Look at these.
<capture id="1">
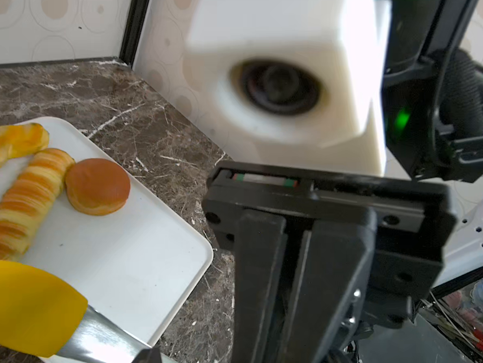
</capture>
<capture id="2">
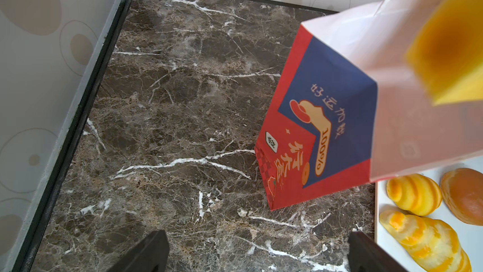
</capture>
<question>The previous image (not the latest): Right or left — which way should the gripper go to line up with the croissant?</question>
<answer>Left.</answer>
